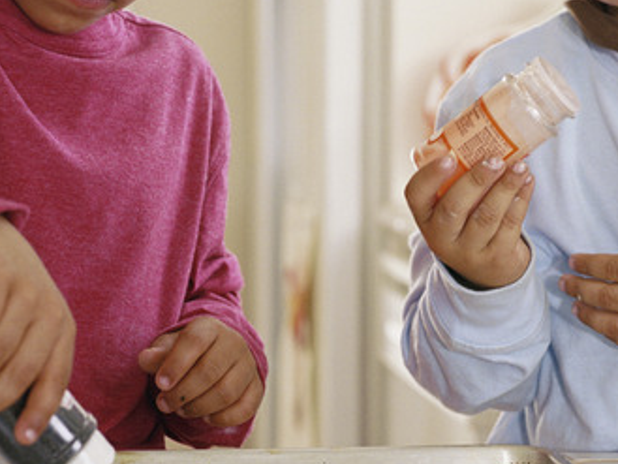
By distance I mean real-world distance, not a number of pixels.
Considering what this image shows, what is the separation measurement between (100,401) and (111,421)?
0.07 ft

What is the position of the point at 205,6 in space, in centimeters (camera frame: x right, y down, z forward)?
(-27, -60, 372)

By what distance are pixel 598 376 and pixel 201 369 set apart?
30 cm

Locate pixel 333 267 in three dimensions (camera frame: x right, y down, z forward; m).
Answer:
(0.05, 0.07, 2.78)

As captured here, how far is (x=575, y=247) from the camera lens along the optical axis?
106cm

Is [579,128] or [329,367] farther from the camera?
[329,367]

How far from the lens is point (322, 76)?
9.14 feet

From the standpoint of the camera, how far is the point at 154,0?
3.64m

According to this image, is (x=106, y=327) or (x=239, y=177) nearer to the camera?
(x=106, y=327)

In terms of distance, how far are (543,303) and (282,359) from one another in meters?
2.51

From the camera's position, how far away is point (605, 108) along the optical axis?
1079 millimetres

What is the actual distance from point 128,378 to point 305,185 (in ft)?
6.56

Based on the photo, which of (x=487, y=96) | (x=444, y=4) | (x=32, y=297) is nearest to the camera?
(x=32, y=297)

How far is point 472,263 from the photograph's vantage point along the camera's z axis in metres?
0.95

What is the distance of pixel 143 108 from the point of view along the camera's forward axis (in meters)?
1.18

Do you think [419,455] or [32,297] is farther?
[419,455]

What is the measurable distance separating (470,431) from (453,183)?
1225 millimetres

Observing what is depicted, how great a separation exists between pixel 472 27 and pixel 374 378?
28.4 inches

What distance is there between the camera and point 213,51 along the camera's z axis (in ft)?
12.2

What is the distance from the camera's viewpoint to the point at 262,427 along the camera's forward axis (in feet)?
12.3

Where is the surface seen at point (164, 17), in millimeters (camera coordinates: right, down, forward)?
(-378, -560, 3687)

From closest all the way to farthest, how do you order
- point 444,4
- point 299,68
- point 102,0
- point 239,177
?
1. point 102,0
2. point 444,4
3. point 299,68
4. point 239,177

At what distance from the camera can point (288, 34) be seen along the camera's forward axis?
3.39m
